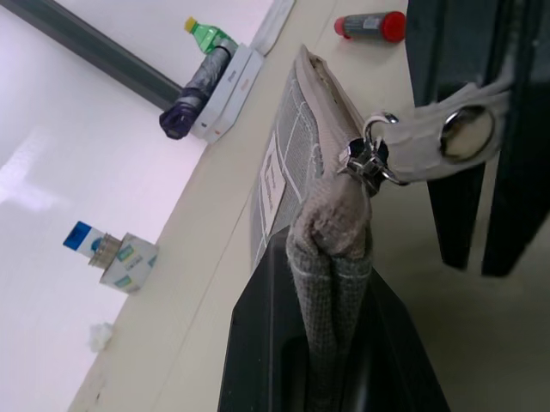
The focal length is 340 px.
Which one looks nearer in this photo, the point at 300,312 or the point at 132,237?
the point at 300,312

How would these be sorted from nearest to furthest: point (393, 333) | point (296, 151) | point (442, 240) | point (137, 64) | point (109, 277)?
point (393, 333) < point (442, 240) < point (296, 151) < point (109, 277) < point (137, 64)

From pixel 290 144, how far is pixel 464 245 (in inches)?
3.07

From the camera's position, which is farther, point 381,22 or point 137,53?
point 137,53

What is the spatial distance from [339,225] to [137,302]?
525 millimetres

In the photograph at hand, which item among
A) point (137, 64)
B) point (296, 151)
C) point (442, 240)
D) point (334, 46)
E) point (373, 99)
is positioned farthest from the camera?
point (137, 64)

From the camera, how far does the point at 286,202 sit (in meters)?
0.13

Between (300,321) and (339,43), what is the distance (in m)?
0.32

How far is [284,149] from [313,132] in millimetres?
37

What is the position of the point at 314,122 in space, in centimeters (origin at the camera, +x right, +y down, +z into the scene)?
(1.3, -2.8, 11.0)

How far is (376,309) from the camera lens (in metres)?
0.07

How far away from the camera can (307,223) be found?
58 millimetres

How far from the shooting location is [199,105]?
0.58 m

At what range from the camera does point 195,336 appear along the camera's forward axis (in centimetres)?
26.4

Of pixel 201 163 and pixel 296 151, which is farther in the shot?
pixel 201 163

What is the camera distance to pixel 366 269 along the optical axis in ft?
0.19

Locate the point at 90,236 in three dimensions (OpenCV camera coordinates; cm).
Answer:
(-28.6, 4.4, 52.5)

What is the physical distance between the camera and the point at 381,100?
0.658 ft

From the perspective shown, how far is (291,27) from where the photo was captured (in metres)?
0.57

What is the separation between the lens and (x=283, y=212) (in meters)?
0.13

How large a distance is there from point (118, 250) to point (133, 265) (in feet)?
0.11

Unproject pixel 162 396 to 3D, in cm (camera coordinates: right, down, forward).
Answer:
(-8.6, 14.6, 25.9)

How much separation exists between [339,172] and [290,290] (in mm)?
25
